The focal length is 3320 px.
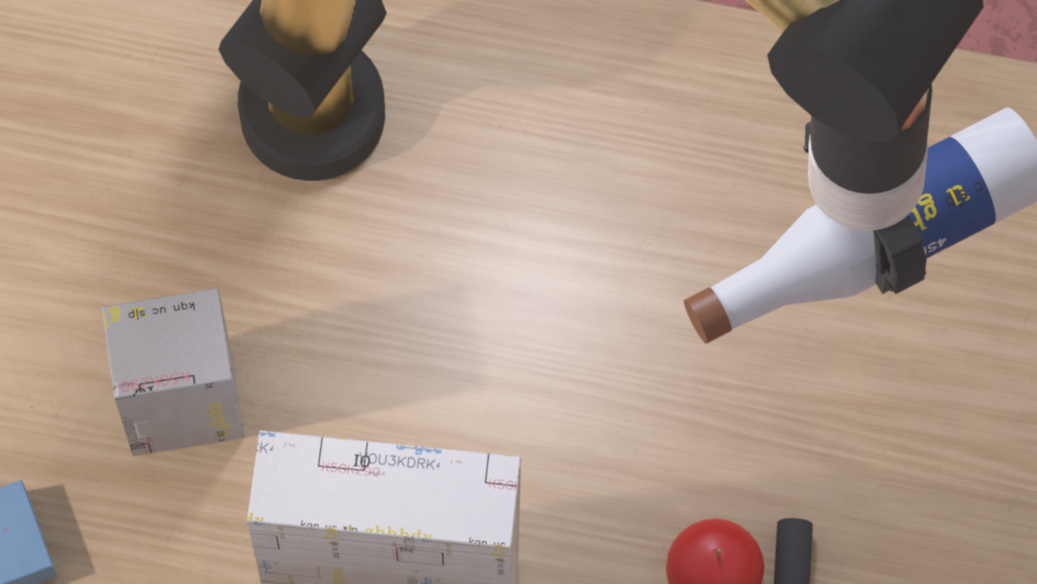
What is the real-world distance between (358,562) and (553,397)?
0.865 ft

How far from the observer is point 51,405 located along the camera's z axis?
234.4 cm

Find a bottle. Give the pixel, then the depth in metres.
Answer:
(844, 257), 1.989 metres

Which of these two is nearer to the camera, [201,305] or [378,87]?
[201,305]

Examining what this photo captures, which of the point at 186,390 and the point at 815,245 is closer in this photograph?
the point at 815,245

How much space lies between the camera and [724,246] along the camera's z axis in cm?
239.2

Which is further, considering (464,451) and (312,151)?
(312,151)

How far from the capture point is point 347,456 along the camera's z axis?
82.56 inches

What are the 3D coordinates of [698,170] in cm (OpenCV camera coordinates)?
(13.0, -8.8, 241.3)

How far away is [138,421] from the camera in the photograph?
2267mm

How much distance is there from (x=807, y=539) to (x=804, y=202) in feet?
0.861

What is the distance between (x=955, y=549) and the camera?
2.310 m

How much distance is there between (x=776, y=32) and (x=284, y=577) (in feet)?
1.895

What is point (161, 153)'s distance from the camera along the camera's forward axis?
7.925 feet

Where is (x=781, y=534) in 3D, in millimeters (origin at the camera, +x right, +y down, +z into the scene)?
(181, 167, 2290)

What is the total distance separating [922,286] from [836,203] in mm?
493

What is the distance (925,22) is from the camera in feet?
5.661

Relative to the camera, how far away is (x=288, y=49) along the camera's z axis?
2248mm
